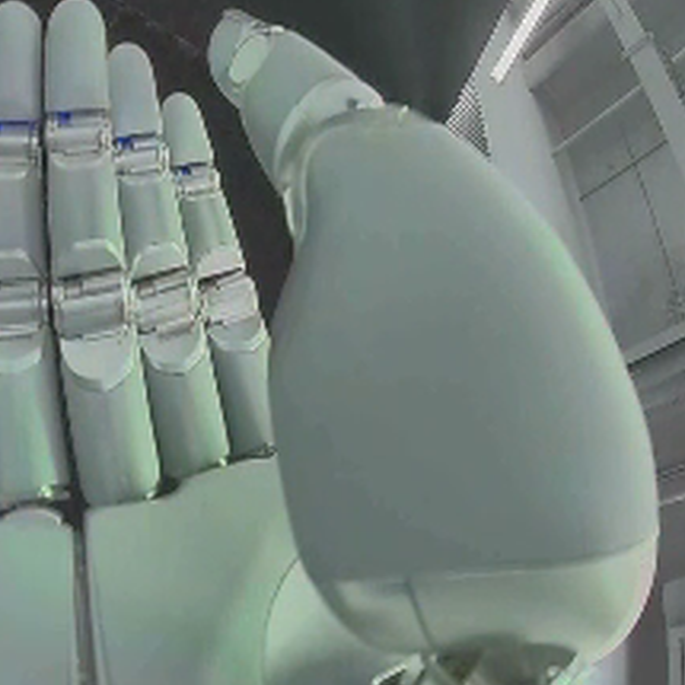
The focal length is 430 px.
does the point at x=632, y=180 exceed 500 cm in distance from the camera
No
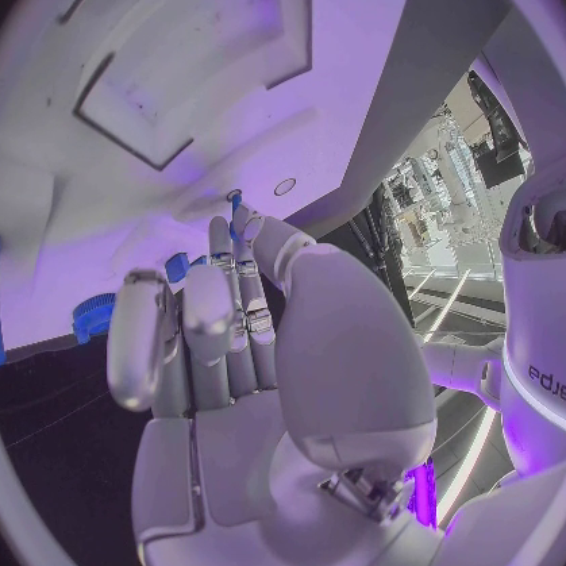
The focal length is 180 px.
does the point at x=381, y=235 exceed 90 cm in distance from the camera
No
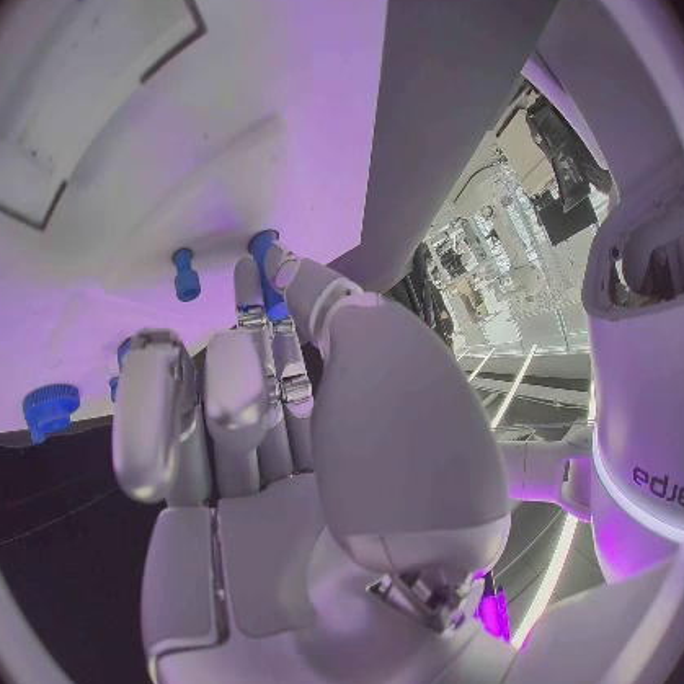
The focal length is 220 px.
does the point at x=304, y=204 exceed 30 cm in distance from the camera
No
